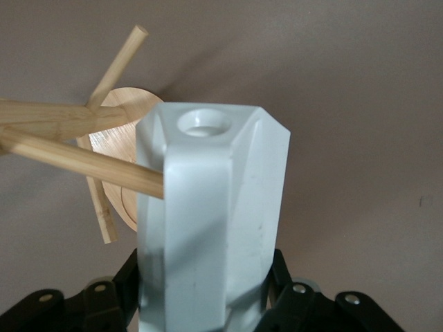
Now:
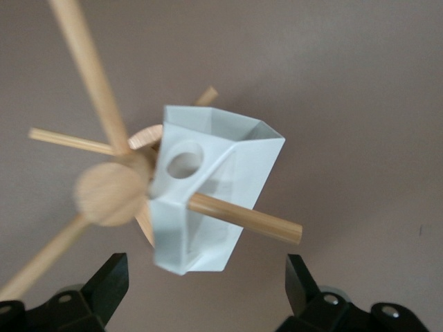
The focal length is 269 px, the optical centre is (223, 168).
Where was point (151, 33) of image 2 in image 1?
out of view
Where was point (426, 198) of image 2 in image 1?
[429, 166]
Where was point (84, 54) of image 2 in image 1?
moved
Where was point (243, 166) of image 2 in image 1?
moved
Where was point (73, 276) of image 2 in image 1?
[42, 250]
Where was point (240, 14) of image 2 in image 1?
out of view
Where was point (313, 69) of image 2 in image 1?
[297, 18]
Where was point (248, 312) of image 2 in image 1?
hidden
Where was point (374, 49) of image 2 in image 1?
out of view
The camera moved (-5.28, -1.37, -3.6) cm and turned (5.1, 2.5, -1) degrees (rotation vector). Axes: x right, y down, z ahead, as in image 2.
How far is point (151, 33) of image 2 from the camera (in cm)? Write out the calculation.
Same point in image 1: out of view, so can't triangulate
Depth by eye ≈ 36.4 cm
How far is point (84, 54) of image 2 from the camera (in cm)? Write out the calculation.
Same point in image 1: it moved, so can't triangulate
Depth by eye ≈ 12.0 cm
